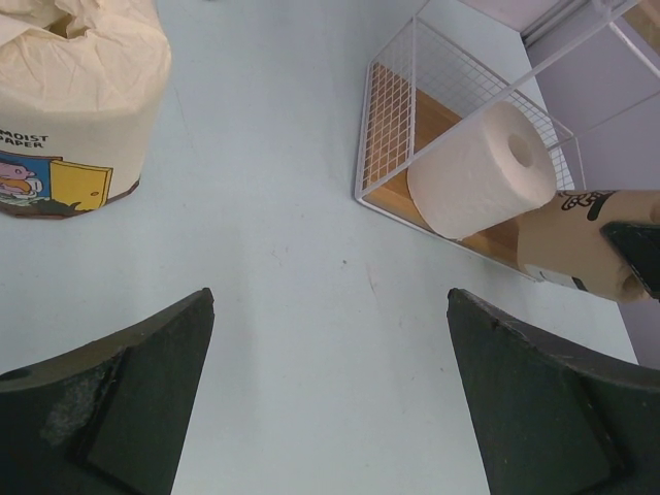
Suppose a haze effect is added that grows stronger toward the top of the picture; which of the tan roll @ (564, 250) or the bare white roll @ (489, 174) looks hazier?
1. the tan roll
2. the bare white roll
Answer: 2
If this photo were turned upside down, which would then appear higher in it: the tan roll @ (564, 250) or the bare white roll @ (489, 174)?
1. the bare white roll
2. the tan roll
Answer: 2
